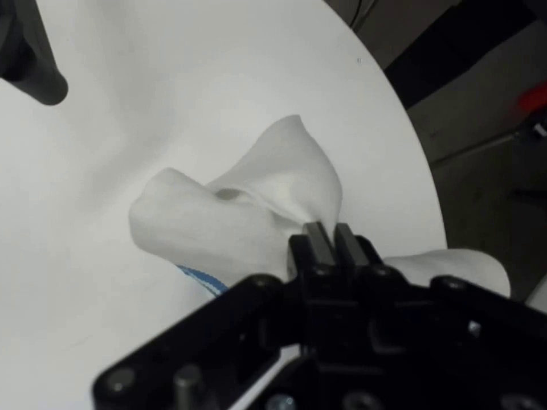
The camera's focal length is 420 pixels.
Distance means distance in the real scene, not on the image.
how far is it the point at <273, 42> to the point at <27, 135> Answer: approximately 29.6 centimetres
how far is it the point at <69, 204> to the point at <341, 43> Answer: approximately 35.9 centimetres
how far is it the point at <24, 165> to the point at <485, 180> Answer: approximately 145.0 centimetres
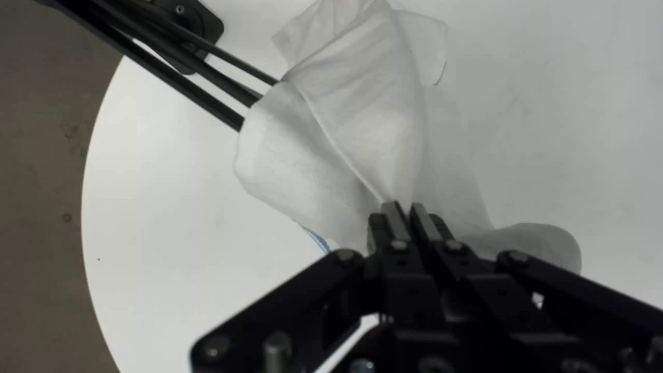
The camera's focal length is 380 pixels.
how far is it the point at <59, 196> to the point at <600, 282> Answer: approximately 165.3 centimetres
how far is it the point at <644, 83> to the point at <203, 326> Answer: approximately 60.2 centimetres
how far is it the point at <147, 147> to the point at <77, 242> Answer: approximately 125.7 centimetres
